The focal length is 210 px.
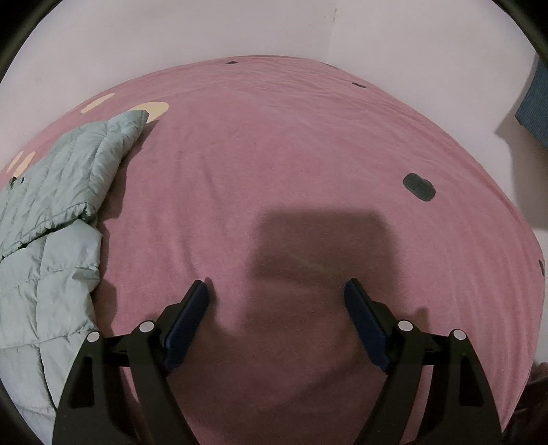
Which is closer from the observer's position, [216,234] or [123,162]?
[216,234]

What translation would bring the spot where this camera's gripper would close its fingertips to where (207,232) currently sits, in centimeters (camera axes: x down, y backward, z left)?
(-3.2, 0.0, 4.4)

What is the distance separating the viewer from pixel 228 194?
0.150 m

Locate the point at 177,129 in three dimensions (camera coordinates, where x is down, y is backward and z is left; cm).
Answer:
(-11.6, -21.0, 11.4)

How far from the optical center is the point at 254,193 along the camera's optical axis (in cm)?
15.2

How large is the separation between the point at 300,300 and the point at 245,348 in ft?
0.130

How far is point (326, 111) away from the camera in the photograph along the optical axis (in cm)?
25.9

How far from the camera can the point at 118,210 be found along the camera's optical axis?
0.134 m

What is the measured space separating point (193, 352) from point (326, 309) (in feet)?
0.244

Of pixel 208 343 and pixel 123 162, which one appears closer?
pixel 208 343

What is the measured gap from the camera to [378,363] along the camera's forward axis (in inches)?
2.40

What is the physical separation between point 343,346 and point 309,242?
67 mm

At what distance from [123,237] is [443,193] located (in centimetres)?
30.9

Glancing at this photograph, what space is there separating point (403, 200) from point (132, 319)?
0.224m

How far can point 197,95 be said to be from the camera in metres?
0.283

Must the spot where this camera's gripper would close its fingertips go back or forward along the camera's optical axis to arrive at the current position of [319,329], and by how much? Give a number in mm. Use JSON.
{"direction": "back", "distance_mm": 30}

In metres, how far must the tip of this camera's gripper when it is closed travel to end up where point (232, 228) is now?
0.045

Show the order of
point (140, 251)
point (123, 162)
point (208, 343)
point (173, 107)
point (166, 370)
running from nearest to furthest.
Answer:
point (166, 370) → point (208, 343) → point (140, 251) → point (123, 162) → point (173, 107)

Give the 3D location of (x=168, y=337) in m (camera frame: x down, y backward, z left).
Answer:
(0.042, -0.063, 0.039)

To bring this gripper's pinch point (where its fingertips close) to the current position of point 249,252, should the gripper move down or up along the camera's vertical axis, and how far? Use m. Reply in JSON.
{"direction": "up", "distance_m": 0.021}

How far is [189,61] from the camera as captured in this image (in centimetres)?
46.9

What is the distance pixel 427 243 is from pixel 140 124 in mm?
314

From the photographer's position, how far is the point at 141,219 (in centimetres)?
13.1

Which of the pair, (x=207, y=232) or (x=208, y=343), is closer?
(x=208, y=343)

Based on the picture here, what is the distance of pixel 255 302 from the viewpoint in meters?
0.106

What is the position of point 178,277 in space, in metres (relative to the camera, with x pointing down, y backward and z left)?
(0.030, -0.110, 0.056)

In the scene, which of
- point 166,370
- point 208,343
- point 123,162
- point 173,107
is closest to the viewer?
point 166,370
